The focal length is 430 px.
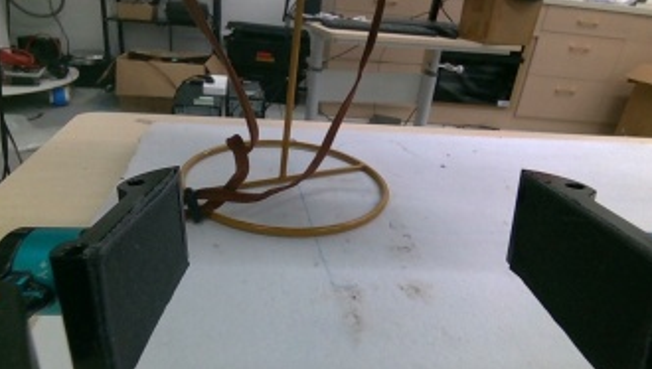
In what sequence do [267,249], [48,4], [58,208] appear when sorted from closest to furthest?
[267,249] < [58,208] < [48,4]

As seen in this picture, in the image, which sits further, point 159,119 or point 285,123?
point 159,119

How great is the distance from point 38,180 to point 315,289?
0.250m

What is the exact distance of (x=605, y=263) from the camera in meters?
0.077

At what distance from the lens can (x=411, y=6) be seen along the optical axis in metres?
2.532

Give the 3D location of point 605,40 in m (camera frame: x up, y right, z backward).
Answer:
(0.920, 1.776, -2.768)

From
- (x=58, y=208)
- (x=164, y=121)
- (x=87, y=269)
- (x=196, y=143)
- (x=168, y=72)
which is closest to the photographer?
(x=87, y=269)

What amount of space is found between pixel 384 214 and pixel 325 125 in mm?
205

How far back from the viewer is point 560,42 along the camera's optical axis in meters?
2.763

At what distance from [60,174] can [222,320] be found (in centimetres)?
23.3

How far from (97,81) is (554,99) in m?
3.045

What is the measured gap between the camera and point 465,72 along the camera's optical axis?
2860 millimetres

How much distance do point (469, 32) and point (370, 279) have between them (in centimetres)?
164.3

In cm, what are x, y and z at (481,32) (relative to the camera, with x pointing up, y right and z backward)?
(57.0, 57.9, -161.2)

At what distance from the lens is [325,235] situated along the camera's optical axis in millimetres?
277

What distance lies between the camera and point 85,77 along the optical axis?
274.5 cm

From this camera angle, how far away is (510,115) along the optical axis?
2.955 meters

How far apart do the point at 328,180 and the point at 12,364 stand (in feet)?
1.022

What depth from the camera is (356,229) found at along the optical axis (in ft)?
0.946

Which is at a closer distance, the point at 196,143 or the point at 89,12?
the point at 196,143

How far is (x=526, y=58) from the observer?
110.56 inches

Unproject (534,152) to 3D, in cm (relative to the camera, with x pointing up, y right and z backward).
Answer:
(3.5, 22.8, -47.9)

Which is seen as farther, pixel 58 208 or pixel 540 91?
pixel 540 91
